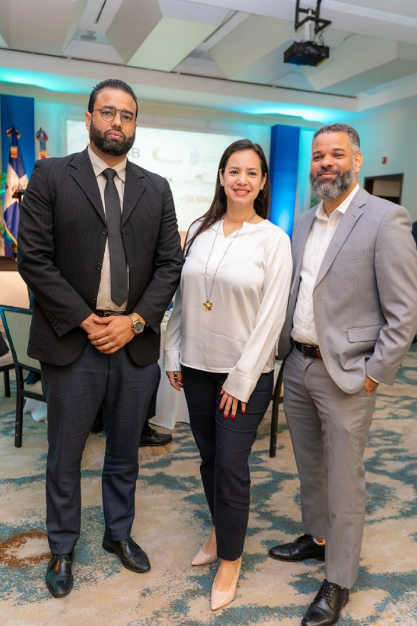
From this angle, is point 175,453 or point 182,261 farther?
point 175,453

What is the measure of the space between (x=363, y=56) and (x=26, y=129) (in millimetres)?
6019

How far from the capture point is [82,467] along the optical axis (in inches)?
124

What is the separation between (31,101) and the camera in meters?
10.1

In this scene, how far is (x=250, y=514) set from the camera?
2748 mm

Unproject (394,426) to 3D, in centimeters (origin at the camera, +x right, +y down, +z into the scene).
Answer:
(140, 86, 411)

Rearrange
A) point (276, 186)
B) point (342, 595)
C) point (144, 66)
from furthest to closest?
point (276, 186) → point (144, 66) → point (342, 595)

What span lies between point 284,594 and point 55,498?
3.19 feet

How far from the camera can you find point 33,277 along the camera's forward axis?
1.93 meters

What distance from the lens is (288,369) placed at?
218 cm

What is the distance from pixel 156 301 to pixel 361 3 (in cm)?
485

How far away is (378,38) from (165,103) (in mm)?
4621

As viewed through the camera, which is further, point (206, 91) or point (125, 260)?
point (206, 91)

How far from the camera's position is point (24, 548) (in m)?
2.35

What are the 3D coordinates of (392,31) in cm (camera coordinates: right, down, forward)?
(207, -318, 625)

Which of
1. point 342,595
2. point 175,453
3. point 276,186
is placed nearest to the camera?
point 342,595

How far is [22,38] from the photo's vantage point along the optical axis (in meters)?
7.81

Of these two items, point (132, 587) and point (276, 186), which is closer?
point (132, 587)

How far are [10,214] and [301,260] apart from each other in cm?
925

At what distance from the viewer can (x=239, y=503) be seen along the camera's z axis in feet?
6.61

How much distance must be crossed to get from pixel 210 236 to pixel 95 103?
0.63 m

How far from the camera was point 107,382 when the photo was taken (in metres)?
2.10

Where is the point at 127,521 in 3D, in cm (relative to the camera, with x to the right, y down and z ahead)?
(-34, 88, 229)
